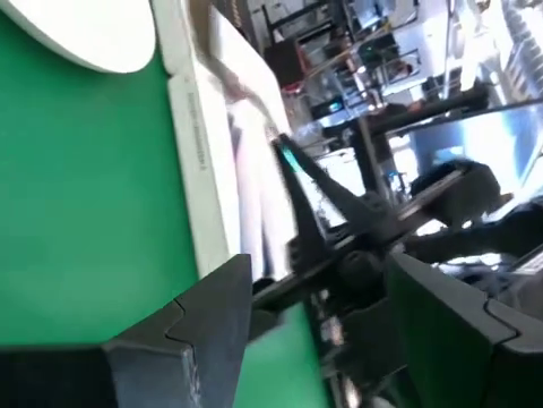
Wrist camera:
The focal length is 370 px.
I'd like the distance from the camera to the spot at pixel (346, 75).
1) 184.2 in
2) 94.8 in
1)
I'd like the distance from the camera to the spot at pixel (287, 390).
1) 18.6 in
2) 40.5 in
1)
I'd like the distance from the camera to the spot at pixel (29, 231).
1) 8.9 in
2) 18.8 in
1)
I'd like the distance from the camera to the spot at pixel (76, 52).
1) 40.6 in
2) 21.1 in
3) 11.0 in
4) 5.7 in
3)
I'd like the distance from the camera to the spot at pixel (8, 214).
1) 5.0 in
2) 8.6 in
2)
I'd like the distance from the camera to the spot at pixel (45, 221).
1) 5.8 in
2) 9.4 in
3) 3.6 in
2)
